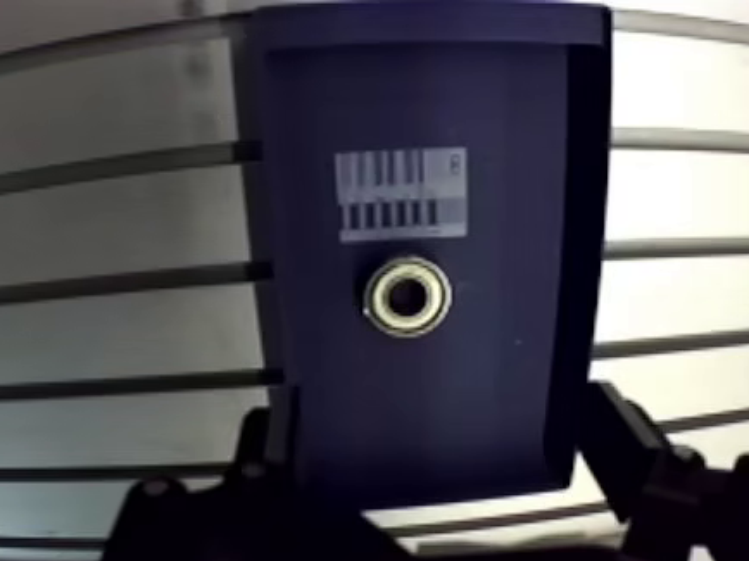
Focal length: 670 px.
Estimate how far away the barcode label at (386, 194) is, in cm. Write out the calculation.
True span ≈ 5.0 cm
Endpoints: (336, 197), (466, 190)
Span in pixels = √((466 - 336)² + (197 - 190)²) = 130 px
Depth = focal length × true span / span in pixels = 670 × 5.0 / 130 = 25.8 cm
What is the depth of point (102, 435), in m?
0.304
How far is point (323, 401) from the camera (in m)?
0.290
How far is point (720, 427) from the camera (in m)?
0.318
